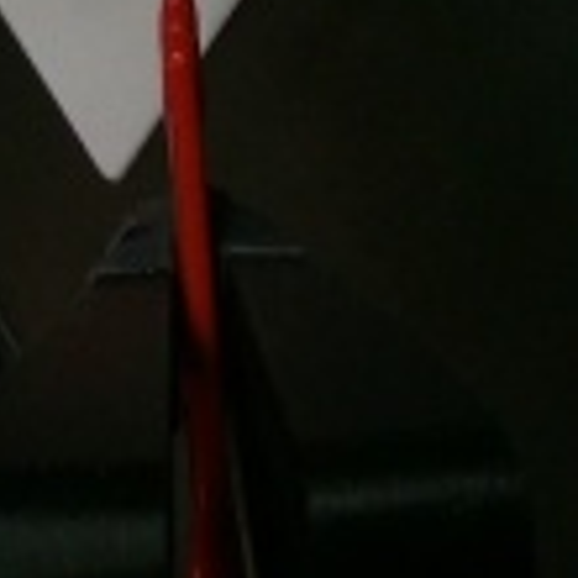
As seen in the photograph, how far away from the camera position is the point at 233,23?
0.979 feet

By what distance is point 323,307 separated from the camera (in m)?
0.101

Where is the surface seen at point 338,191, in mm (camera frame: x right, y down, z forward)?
(17, -26, 300)

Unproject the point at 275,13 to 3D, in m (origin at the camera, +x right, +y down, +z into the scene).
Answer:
(-0.004, -0.073, 0.291)

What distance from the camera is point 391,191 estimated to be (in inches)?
11.48

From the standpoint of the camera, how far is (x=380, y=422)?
0.266ft

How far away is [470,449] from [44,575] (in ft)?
0.125

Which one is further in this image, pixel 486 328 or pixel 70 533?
pixel 486 328

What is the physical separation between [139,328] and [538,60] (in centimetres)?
19.7

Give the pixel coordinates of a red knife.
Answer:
[186,102]

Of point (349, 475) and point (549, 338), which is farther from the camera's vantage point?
point (549, 338)

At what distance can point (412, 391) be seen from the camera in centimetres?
8.5

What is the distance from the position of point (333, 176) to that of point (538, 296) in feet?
0.237

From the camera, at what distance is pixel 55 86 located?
33.8cm

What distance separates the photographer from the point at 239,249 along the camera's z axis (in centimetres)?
11.8

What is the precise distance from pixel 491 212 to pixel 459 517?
0.695 ft

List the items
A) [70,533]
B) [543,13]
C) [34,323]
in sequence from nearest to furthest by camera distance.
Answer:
1. [70,533]
2. [543,13]
3. [34,323]

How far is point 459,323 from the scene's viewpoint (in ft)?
0.965
